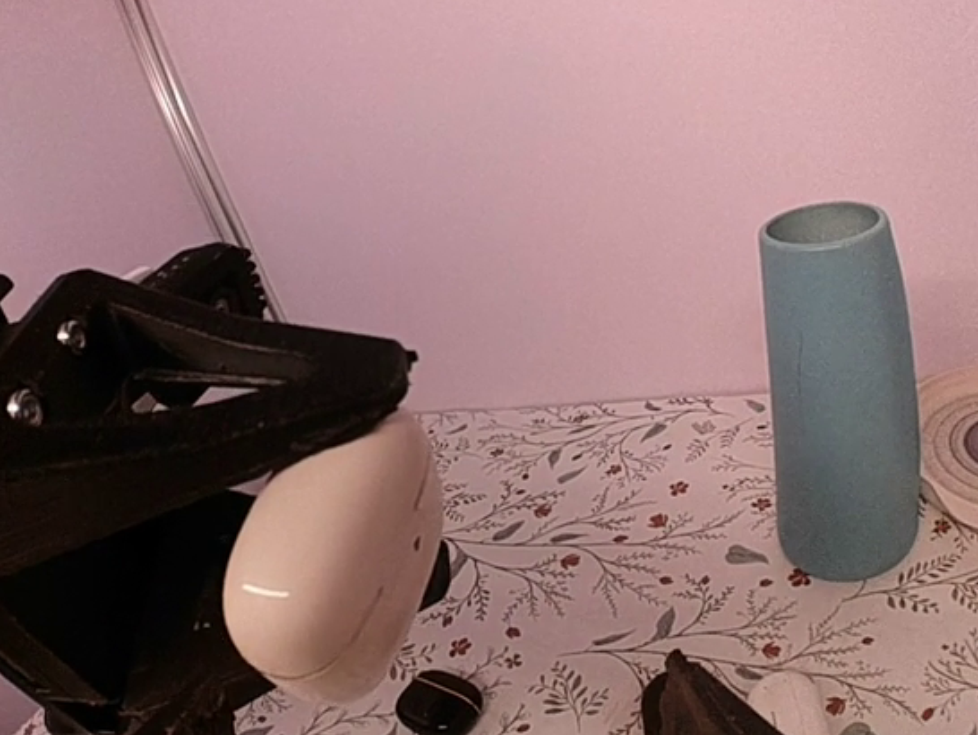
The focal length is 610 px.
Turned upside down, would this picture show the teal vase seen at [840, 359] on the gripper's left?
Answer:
yes
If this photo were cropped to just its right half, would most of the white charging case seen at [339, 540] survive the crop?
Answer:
no
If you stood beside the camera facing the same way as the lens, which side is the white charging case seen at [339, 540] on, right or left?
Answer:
left
